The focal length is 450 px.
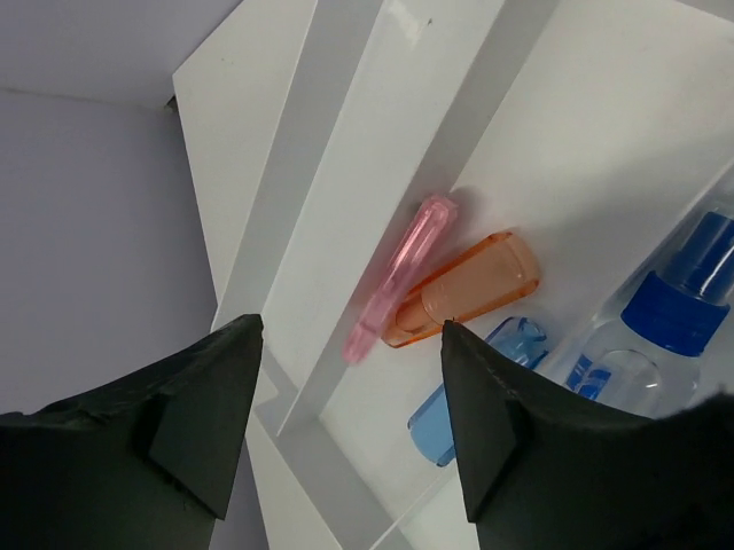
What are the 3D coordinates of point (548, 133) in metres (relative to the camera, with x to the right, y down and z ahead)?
(0.067, -0.053, 0.164)

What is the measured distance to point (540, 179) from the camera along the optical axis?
169mm

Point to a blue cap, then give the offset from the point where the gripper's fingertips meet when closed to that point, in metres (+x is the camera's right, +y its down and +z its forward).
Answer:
(434,431), offset (0.036, 0.052, 0.054)

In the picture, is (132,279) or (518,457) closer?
(518,457)

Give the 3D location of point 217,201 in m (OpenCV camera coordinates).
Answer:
(-0.111, -0.058, 0.333)

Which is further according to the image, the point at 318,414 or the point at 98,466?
the point at 318,414

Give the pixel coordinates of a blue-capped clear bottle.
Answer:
(671, 315)

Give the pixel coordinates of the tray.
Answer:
(301, 395)

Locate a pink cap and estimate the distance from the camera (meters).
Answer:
(400, 276), 0.198 meters

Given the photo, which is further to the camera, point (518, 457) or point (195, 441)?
point (195, 441)

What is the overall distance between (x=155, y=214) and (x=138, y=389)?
333 mm

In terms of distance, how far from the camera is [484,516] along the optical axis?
9.4 centimetres

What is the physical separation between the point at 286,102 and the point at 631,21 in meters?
0.139

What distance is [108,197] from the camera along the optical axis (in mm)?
357

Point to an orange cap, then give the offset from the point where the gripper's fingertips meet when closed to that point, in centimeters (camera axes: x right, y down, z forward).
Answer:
(471, 285), offset (4.9, -1.4, 3.4)

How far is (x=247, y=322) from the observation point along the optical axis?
0.451 ft

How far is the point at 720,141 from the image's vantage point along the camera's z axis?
0.130 meters

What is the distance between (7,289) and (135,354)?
96mm

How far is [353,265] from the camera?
0.798 feet

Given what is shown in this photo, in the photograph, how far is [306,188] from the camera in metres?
0.256

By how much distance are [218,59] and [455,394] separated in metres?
0.287

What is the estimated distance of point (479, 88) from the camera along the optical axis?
0.166 meters
